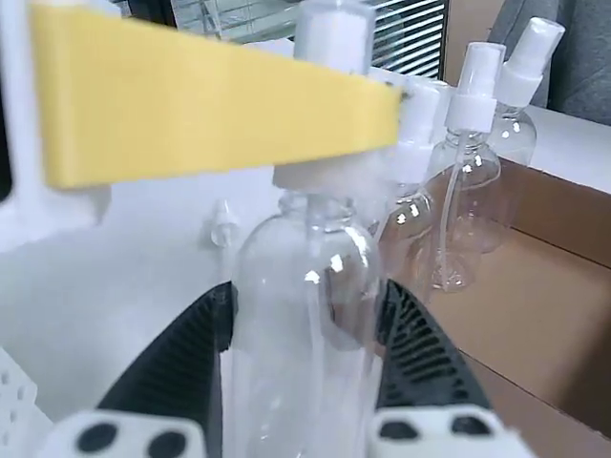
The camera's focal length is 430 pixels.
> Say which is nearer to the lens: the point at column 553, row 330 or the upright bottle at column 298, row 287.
the upright bottle at column 298, row 287
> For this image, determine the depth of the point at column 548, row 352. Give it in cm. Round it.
around 24 centimetres
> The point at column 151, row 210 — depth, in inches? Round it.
around 16 inches
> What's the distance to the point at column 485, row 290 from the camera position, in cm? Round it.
around 29 centimetres
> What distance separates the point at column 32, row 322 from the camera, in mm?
around 307 millimetres
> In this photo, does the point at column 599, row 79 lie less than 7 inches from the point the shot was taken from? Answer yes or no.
no
